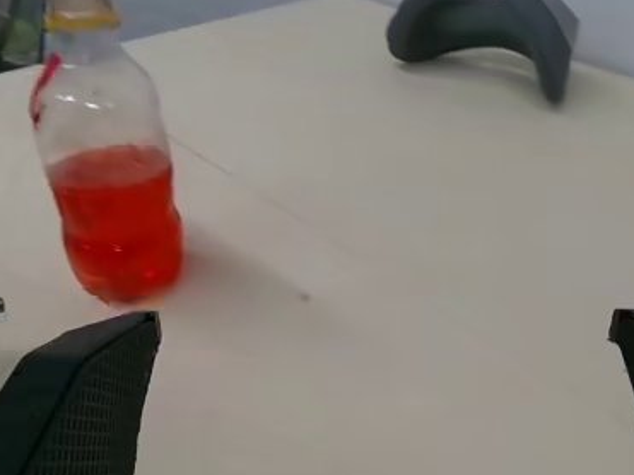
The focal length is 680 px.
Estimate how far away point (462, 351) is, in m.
0.332
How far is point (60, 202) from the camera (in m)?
0.328
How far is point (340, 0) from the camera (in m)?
0.830
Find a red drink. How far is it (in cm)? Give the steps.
Pixel: (113, 192)
Opposite edges: (64, 236), (175, 209)
Size in pixels = sqrt((175 - 64)**2 + (236 - 209)**2) = 114 px
Physical size ~ 5.7 cm
Distance from the camera = focal length * physical size / size in pixels = 680 * 5.7 / 114 = 34.0 cm
